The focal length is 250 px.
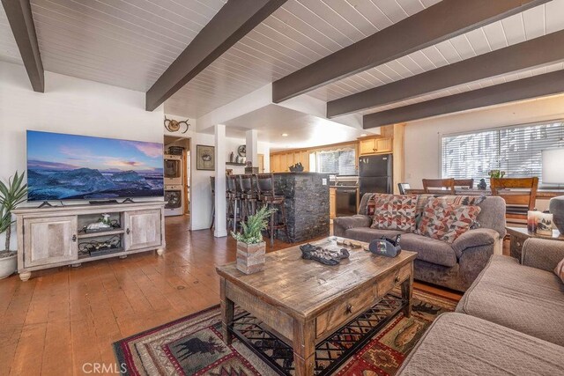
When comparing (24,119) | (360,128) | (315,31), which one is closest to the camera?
(315,31)

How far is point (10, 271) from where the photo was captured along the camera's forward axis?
2662 mm

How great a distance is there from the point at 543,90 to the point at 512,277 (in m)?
3.38

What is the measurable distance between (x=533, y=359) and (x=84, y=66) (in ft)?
14.4

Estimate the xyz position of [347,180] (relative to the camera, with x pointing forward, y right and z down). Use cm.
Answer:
(702, 186, -23)

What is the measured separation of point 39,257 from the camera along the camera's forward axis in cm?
263

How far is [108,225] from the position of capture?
325cm

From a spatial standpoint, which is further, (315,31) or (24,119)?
(24,119)

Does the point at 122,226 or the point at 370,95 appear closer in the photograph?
the point at 122,226

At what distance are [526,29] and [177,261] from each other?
452 centimetres

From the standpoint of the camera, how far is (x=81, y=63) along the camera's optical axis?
9.59ft

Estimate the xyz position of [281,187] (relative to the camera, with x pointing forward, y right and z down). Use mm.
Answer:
(4340, -8, -15)

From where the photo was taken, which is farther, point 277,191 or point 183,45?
point 277,191

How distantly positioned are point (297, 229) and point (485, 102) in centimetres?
353

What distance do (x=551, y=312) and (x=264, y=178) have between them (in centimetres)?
336

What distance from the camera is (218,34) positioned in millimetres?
2053

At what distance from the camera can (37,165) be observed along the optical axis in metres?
2.89

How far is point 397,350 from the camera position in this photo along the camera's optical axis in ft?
4.82

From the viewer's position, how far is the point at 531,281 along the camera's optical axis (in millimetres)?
1402

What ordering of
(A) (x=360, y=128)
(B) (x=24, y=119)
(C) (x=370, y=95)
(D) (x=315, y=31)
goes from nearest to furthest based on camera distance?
(D) (x=315, y=31) → (B) (x=24, y=119) → (C) (x=370, y=95) → (A) (x=360, y=128)

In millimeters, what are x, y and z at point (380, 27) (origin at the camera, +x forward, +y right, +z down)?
(2293, 911, -1487)

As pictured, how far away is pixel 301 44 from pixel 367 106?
1842mm

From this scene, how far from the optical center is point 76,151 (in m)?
3.13
